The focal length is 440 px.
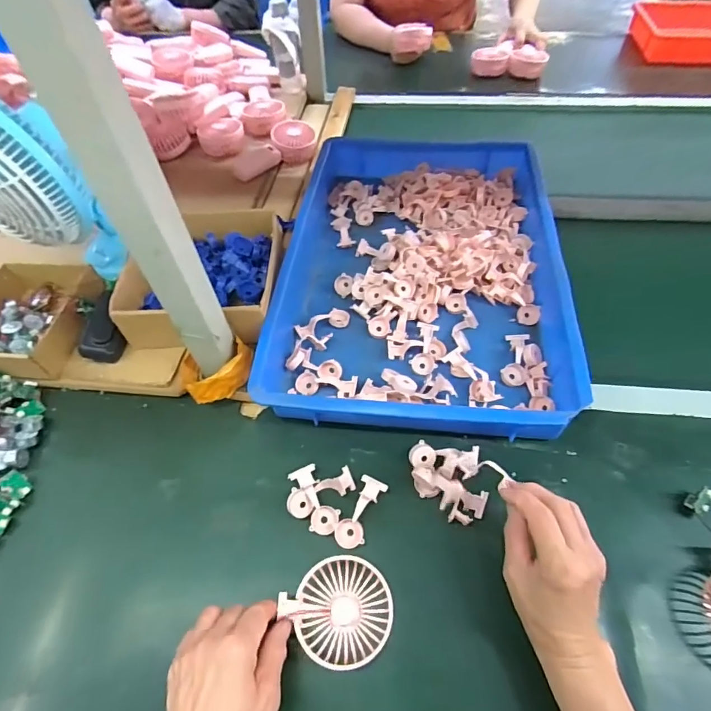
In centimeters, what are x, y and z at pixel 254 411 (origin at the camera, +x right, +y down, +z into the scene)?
(-12.7, 7.0, 54.6)

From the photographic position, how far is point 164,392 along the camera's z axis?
558mm

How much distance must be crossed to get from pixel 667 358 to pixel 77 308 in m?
1.617

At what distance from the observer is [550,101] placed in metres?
0.976

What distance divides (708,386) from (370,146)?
122.5 centimetres

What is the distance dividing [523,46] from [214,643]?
51.89 inches

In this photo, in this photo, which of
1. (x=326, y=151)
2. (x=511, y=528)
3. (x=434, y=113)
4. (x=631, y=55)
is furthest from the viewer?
(x=631, y=55)

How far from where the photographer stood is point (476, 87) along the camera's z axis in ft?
3.473

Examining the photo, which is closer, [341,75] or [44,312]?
[44,312]

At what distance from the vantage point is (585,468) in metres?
0.466

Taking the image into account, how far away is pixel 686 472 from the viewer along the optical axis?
458 millimetres

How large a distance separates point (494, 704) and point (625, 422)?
0.313 metres

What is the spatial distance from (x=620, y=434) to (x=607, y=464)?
6.2cm

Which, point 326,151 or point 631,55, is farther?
point 631,55

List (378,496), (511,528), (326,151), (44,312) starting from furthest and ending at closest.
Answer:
(326,151) > (44,312) > (378,496) > (511,528)

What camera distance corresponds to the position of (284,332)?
0.592 metres

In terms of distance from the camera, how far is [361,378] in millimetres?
548

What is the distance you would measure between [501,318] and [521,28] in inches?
34.94

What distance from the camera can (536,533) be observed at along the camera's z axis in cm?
35.7

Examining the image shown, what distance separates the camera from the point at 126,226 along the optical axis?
1.208 feet

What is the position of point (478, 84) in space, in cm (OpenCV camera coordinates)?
(29.9, -65.9, 106.1)

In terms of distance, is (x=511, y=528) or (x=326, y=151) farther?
(x=326, y=151)

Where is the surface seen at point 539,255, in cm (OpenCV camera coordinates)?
(26.7, -14.5, 63.1)
